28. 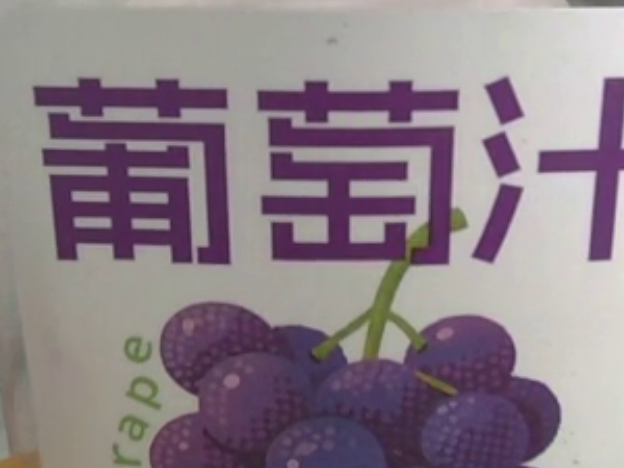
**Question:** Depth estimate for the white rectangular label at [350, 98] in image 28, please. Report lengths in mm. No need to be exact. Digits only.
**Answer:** 58

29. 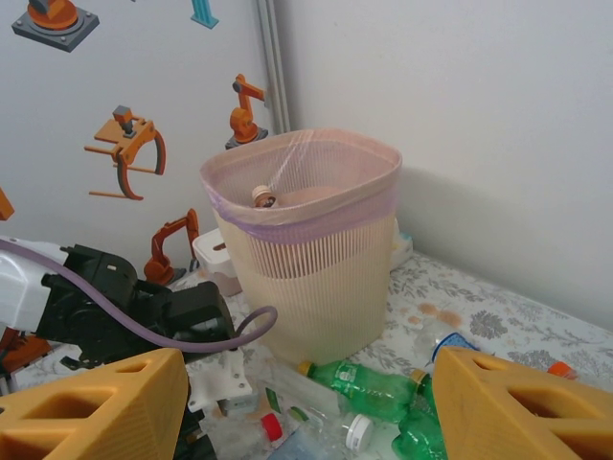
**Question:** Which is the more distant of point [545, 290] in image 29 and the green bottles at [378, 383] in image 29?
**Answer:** point [545, 290] in image 29

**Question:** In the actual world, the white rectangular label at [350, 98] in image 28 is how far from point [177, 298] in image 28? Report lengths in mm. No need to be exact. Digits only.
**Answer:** 21

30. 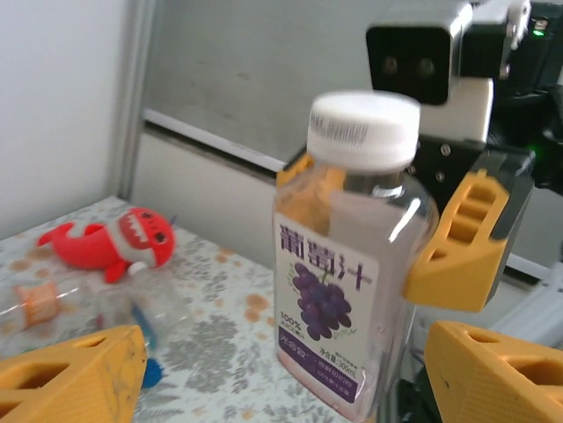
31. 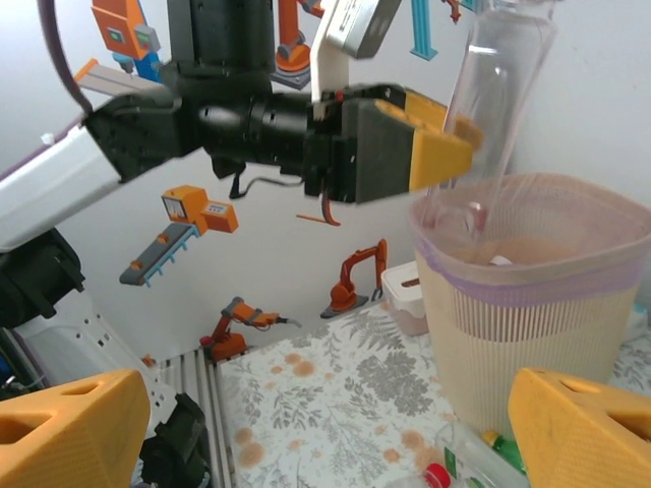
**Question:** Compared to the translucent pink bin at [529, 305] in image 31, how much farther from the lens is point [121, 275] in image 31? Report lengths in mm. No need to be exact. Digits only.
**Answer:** 329

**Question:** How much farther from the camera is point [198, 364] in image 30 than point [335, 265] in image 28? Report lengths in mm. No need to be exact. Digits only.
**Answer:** 452

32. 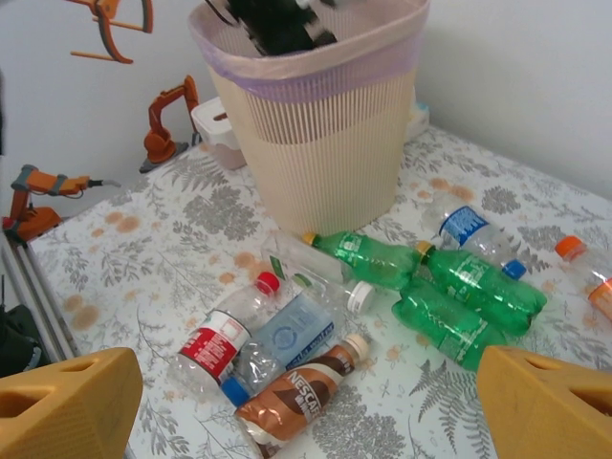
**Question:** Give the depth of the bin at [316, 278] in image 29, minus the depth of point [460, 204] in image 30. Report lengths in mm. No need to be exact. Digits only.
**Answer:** 329

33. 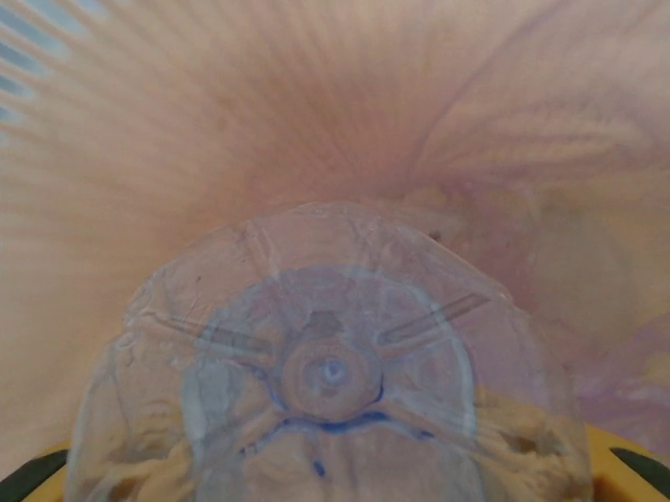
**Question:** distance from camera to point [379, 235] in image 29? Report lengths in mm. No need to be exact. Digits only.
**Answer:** 499

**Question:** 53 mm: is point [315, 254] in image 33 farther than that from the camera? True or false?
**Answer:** True

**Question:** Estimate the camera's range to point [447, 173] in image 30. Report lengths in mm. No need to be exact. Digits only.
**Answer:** 182

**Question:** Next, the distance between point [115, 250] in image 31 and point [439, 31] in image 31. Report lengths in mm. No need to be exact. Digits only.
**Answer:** 748

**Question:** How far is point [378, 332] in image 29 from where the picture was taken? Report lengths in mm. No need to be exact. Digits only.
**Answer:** 614

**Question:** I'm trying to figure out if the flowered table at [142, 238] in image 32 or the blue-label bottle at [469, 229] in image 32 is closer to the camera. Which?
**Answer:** blue-label bottle

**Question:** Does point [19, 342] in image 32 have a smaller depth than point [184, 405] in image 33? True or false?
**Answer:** False

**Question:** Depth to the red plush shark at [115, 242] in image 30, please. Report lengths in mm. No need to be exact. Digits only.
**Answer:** 600

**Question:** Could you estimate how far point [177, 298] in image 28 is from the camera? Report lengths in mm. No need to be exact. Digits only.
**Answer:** 64

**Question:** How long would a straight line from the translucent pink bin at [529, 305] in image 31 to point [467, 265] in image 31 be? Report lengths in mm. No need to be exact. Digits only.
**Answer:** 78

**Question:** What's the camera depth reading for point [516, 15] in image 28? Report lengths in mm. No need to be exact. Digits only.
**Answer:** 56

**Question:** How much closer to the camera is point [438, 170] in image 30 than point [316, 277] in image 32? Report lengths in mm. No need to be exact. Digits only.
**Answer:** 295

